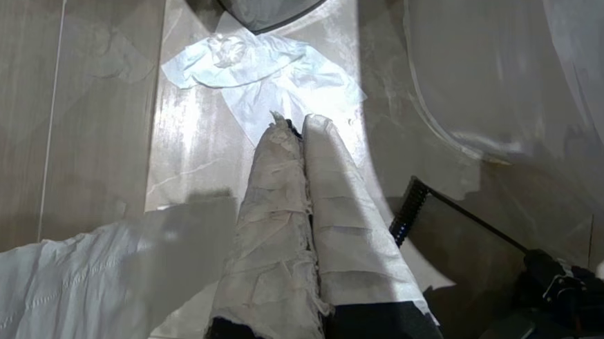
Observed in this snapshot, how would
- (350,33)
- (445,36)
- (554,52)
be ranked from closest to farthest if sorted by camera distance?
(554,52)
(445,36)
(350,33)

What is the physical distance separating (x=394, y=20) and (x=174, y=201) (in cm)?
40.1

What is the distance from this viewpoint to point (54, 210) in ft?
1.182

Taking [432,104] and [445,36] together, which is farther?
[432,104]

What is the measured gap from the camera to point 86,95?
39.3 centimetres

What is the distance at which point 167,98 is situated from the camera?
0.611 m

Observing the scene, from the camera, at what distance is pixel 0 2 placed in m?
0.261

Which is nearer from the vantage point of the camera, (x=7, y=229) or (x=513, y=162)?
(x=7, y=229)

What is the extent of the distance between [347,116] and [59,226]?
399 millimetres

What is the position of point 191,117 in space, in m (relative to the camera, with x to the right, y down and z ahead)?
(-0.154, -0.072, 0.613)

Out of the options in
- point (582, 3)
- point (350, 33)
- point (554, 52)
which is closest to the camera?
point (582, 3)

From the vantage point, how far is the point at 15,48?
28.1cm

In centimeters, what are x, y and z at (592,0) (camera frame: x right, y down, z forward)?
(14.5, -8.6, 24.0)

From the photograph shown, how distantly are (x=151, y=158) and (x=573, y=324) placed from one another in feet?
1.657

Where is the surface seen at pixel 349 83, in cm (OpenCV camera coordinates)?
(6.3, -12.1, 63.9)

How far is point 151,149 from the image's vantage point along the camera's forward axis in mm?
608

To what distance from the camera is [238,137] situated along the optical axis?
2.026 ft

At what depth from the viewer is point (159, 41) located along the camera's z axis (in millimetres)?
601

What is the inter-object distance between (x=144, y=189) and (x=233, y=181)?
12.2 cm

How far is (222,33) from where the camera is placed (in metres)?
0.608

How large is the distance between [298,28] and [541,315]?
0.446 metres

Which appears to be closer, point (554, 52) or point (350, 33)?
point (554, 52)

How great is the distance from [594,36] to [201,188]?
47.7 cm
